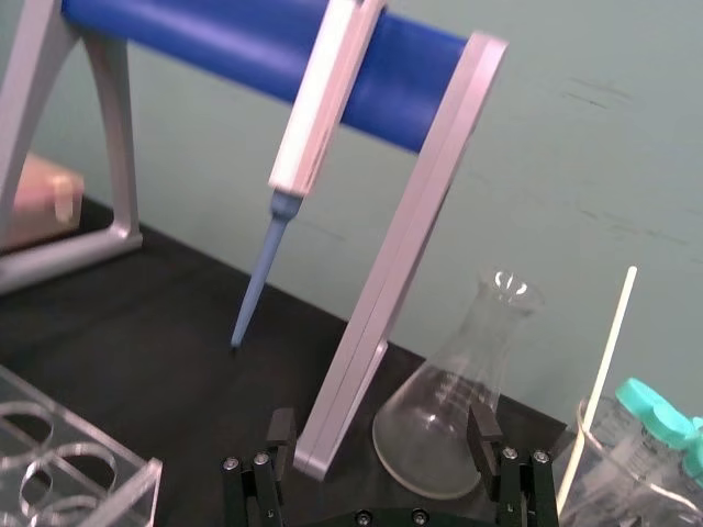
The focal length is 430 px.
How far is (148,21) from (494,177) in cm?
45.8

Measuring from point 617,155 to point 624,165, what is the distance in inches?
0.59

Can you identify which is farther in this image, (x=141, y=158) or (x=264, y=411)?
(x=141, y=158)

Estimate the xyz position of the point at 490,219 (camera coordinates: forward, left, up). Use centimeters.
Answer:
(61.4, -19.1, 7.3)

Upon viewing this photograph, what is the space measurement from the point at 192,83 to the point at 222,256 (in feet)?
0.985

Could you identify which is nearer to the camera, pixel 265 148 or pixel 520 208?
pixel 520 208

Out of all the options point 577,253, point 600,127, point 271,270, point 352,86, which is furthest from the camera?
point 271,270

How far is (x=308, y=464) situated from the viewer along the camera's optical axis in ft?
0.894

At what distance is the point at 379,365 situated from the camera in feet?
1.316

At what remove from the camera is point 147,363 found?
0.316 meters

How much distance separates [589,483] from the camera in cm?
25.2

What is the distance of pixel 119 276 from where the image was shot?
397mm

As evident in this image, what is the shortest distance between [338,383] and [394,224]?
0.102 m

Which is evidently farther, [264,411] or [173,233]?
[173,233]

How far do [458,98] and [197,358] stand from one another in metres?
0.263

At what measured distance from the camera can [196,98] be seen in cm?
72.0

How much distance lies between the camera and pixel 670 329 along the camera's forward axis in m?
0.581

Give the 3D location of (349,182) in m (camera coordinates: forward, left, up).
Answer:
(0.669, 0.009, 0.135)

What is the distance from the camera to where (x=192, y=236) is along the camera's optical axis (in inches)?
32.25

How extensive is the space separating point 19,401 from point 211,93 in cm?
62.9

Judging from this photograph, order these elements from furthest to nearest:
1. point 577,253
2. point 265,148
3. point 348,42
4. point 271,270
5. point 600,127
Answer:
point 271,270 > point 265,148 > point 577,253 > point 600,127 > point 348,42

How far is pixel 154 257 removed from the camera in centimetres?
44.3

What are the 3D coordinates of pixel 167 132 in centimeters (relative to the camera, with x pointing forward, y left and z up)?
(75.9, 33.2, 24.4)
